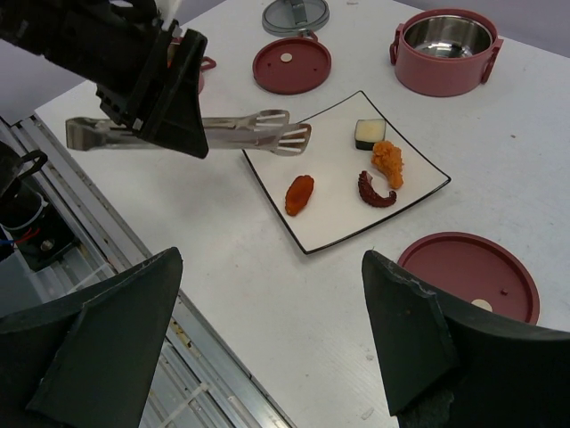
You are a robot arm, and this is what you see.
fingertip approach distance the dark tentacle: 22 cm
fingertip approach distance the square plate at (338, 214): 21 cm
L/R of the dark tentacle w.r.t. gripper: Right
